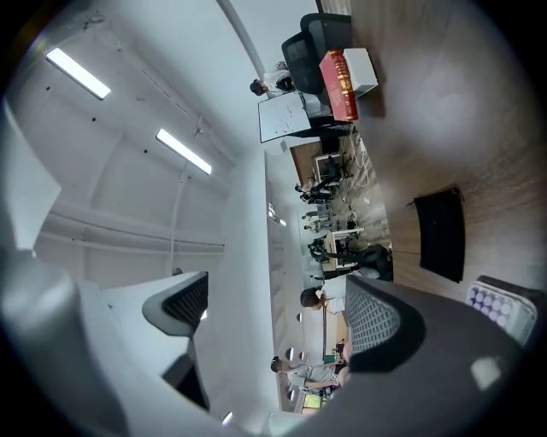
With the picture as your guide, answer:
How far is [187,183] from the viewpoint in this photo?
2.452 m

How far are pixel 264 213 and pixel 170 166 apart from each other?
226.2 centimetres

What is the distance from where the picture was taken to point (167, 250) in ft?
6.106

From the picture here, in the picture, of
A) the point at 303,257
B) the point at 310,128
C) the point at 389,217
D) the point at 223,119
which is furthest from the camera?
the point at 303,257

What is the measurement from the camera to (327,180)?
271.5 centimetres

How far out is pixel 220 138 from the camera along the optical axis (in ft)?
10.253

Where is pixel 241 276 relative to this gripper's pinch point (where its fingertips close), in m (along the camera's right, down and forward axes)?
(-0.760, 1.408, 2.742)

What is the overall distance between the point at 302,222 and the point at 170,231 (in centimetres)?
423.3

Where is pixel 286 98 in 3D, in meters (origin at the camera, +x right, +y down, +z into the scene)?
(0.252, -2.275, 2.027)

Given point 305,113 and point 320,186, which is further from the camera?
point 320,186

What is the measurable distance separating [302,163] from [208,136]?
313.9cm

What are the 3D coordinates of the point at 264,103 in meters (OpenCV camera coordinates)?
(-0.193, -2.302, 2.198)

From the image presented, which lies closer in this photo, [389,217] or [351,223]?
[389,217]

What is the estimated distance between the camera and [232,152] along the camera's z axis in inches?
143.66

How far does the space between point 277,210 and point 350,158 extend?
10.990 feet

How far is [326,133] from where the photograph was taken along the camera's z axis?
2221mm

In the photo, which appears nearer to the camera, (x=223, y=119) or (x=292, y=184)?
(x=223, y=119)

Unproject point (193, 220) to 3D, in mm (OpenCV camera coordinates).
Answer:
(-1739, 133, 2547)

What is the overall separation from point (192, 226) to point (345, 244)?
4129 mm

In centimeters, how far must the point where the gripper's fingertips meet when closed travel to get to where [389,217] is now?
57.1

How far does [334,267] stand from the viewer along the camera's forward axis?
2.489 metres

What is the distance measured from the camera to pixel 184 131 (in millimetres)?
2140

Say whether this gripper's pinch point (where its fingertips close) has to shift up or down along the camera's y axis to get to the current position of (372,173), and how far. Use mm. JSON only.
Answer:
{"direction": "up", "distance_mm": 698}

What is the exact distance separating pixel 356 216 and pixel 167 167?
13.664 ft

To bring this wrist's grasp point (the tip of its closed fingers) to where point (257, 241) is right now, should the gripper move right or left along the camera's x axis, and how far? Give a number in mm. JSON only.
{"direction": "left", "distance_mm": 366}

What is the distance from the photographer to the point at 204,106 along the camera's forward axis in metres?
2.195

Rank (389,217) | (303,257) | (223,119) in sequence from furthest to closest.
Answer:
(303,257)
(223,119)
(389,217)
